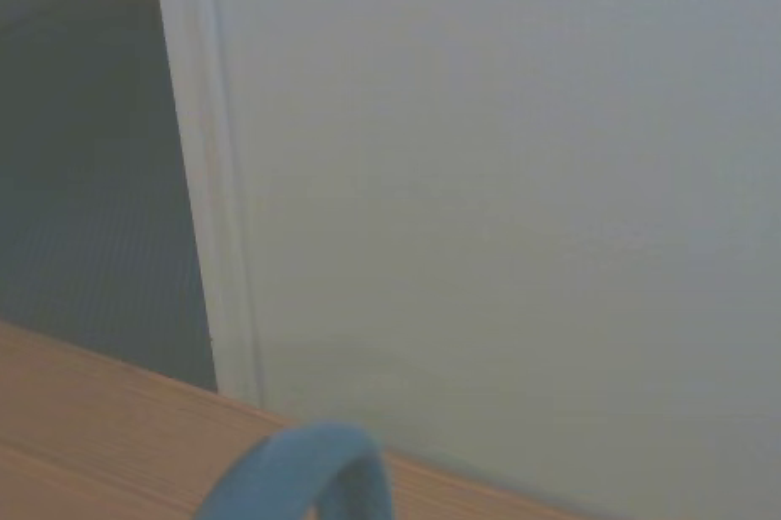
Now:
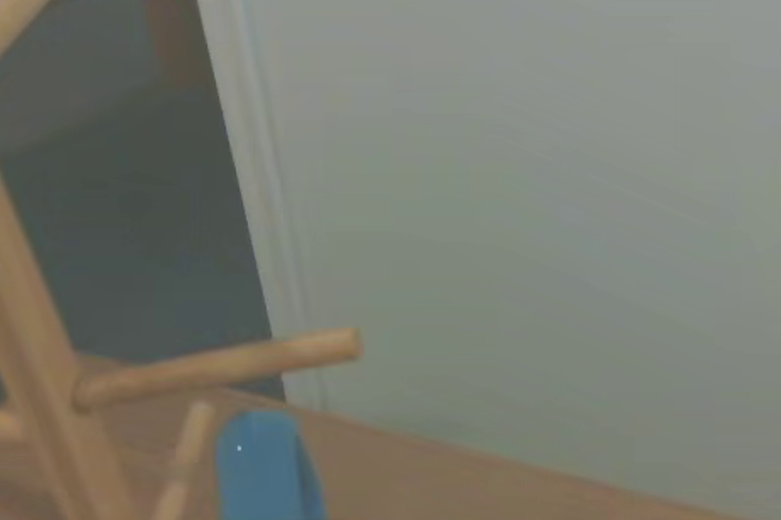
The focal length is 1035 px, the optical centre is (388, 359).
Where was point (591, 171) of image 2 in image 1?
[615, 134]
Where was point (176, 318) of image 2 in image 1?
[81, 257]
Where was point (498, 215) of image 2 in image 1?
[492, 178]
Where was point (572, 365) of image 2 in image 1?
[560, 362]
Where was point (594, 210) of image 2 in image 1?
[613, 182]
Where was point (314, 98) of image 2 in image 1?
[276, 15]
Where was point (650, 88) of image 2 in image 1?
[705, 37]
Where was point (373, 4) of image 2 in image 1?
out of view
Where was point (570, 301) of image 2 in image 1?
[569, 288]
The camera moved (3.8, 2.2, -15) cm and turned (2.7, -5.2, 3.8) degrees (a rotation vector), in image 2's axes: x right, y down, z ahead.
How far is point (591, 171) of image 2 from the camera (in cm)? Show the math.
Match in image 1: (615, 134)
Lens distortion: small
With the camera's turn undone = (615, 134) rotated by (-2.7, 5.2, -3.8) degrees = (699, 162)
Shift in x = 699 - 591 = 108 px
Pixels from centre = 699 - 388 = 311 px
Depth = (focal length · move right - pixels from centre · move ahead) / shift = (1035 · 3.8 - 311 · (-15)) / 108 = (3933 - (-4665)) / 108 = 8598 / 108 = 79.6 cm
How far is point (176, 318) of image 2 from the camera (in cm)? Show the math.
Match in image 1: (81, 257)
Lens distortion: small
With the camera's turn undone = (81, 257) rotated by (-2.7, 5.2, -3.8) degrees = (177, 325)
Shift in y = 325 - 318 = 7 px, too small to triangulate
Depth ≈ 253.5 cm
